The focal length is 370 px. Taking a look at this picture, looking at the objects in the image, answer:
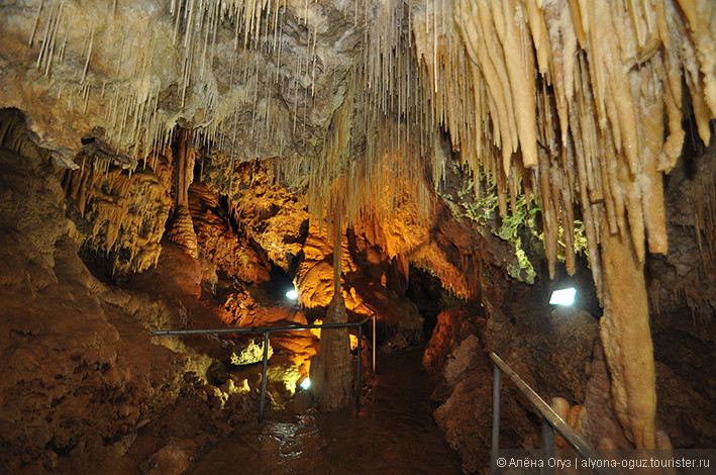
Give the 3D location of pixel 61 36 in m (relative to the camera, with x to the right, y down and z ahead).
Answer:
(-2.65, -1.79, 3.31)

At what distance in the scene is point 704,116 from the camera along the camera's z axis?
2205 mm

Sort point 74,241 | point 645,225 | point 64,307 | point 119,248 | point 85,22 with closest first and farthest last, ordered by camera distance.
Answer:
point 645,225 < point 85,22 < point 64,307 < point 74,241 < point 119,248

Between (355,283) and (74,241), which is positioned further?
(355,283)

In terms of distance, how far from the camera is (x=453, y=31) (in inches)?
130

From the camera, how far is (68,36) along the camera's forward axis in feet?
10.9

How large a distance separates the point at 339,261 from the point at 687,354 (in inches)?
223

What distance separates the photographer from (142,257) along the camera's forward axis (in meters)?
6.87

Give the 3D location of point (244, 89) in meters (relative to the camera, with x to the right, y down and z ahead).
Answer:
(-1.40, -1.83, 4.59)

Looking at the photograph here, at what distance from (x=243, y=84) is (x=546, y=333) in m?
5.63

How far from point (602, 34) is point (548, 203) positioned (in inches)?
62.3

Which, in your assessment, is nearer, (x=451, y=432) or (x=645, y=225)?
(x=645, y=225)

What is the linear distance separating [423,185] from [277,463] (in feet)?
15.3

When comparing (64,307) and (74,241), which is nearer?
(64,307)

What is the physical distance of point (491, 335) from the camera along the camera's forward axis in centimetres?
688

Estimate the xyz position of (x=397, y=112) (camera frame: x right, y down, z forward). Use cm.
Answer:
(59, -185, 551)

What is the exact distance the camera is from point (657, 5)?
208cm

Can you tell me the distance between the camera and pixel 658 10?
2.08 m

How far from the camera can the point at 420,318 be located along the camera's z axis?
1262 centimetres

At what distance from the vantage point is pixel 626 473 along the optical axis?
2879mm

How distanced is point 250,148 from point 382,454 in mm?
4503

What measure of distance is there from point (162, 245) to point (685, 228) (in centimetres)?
898

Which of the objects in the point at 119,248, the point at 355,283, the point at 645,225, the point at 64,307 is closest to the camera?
the point at 645,225
